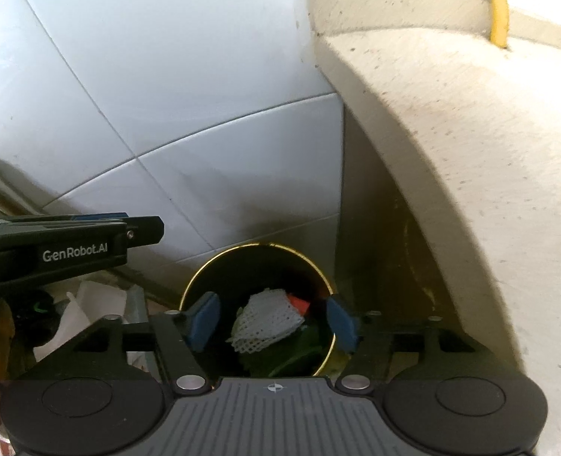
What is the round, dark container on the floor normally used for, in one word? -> Trash
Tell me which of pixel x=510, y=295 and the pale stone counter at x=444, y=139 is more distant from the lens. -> The pale stone counter at x=444, y=139.
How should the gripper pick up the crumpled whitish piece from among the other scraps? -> Reach down from above and pinch it gently, keeping the fingers clear of the container's rim.
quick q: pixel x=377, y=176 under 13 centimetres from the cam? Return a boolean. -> False
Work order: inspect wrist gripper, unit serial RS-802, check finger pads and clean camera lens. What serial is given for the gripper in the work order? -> RS-802
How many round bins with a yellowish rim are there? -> Just one
